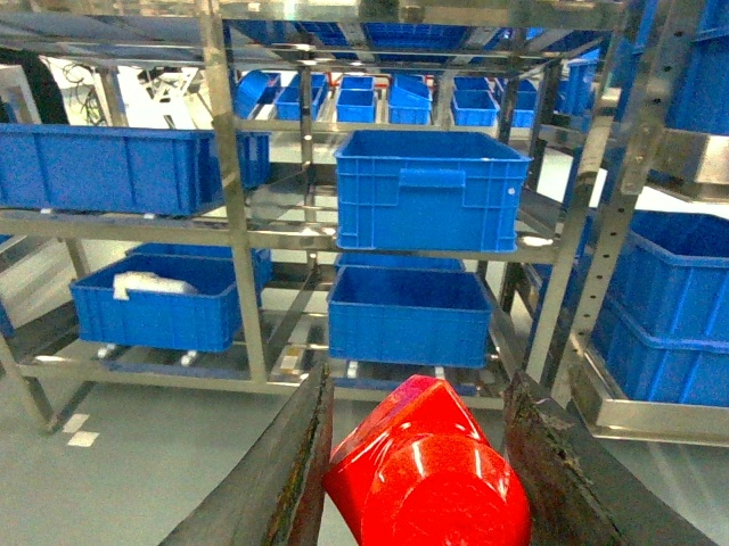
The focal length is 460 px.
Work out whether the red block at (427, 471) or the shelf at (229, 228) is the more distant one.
The shelf
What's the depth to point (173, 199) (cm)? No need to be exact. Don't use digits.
Ninety-seven centimetres
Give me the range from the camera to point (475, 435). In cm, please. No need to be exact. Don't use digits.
Nine centimetres
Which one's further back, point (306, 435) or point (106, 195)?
Point (106, 195)
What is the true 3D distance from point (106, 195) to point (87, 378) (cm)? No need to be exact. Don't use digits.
Fifty-one centimetres
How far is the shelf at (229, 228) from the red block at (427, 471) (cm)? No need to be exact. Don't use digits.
Ninety-one centimetres
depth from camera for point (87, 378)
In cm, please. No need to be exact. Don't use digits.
One hundred eighteen centimetres
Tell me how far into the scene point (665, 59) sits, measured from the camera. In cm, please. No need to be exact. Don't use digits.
Seventy-six centimetres
